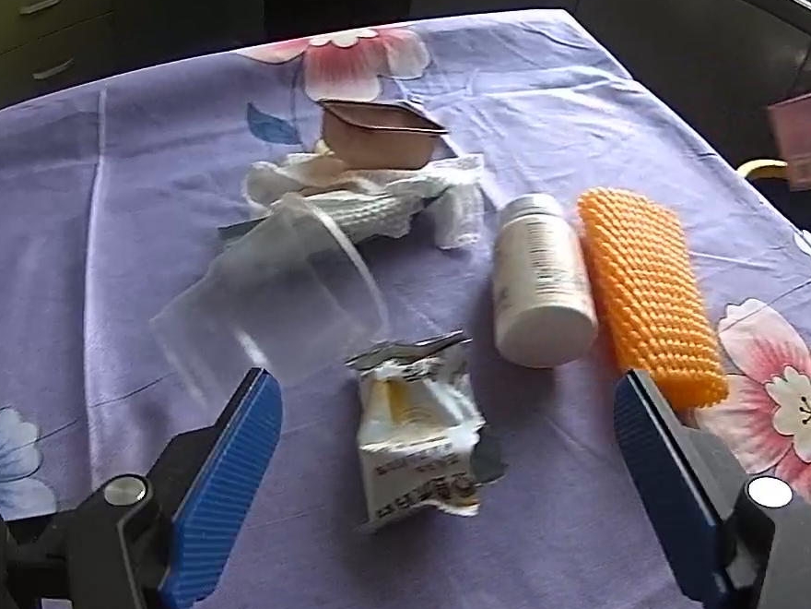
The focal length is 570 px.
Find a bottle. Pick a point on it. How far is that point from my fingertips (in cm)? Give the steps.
Where the fingertips would meet: at (445, 384), depth: about 13.1 cm
Bottle: at (545, 325), depth: about 24.8 cm
Ahead = object depth - fingertip depth = 24.8 - 13.1 = 11.7 cm
Right of the fingertips: about 4.4 cm
Down from the fingertips: about 0.5 cm
Straight-line distance = sqrt(ahead^2 + right^2 + down^2) = sqrt(11.7^2 + 4.4^2 + 0.5^2) = 12.5 cm
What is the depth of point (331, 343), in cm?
24.7
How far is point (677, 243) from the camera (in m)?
0.325
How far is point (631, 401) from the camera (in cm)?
10.6
